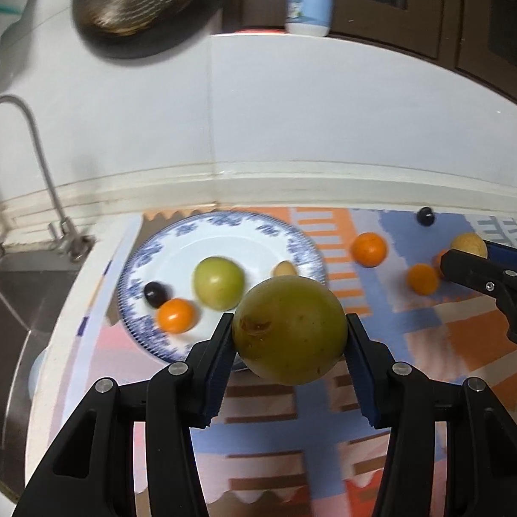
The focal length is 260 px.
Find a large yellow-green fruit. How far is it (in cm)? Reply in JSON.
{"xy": [288, 323], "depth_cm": 9.0}
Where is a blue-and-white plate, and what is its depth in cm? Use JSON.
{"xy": [255, 241], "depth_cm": 30.8}
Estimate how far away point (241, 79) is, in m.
0.27
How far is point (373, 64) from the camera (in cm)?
27.2
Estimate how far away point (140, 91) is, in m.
0.26
